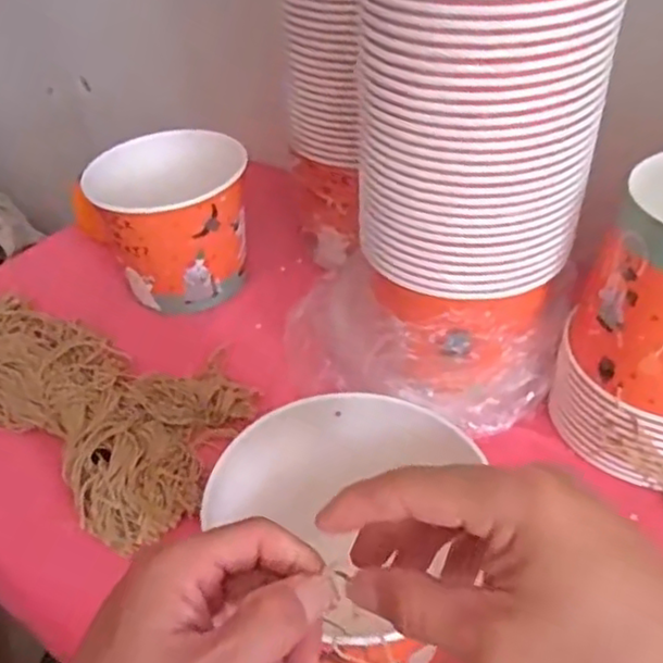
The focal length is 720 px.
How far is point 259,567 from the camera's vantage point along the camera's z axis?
302 millimetres

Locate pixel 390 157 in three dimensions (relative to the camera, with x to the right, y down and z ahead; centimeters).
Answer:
(4.1, -12.4, 52.3)

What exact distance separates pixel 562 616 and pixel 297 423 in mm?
238

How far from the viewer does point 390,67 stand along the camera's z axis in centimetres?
49.8

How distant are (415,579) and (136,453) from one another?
1.141 feet

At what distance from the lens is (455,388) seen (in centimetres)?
60.7

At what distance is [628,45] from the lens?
0.67 meters

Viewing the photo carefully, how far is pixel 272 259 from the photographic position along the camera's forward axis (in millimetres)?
803

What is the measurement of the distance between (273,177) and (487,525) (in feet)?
1.94

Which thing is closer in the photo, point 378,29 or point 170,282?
point 378,29

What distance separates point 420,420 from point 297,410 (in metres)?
0.08

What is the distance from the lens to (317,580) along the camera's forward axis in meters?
0.29

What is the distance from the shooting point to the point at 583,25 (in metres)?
0.48

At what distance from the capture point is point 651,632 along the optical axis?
23.1 centimetres

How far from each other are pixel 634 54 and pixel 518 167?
23.7 cm

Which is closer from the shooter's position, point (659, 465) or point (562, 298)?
point (659, 465)

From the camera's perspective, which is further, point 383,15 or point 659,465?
point 659,465

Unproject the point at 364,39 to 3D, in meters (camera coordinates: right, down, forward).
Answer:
(0.021, -0.195, 0.494)

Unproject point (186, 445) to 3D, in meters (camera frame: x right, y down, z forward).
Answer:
(-0.123, 0.097, 0.596)

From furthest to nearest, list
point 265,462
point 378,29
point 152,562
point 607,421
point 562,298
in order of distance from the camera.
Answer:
point 562,298 > point 607,421 > point 378,29 > point 265,462 > point 152,562

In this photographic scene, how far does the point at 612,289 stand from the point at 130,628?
396 mm

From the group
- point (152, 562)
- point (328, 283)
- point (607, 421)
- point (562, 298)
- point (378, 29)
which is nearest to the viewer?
point (152, 562)

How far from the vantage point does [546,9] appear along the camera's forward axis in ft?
1.56
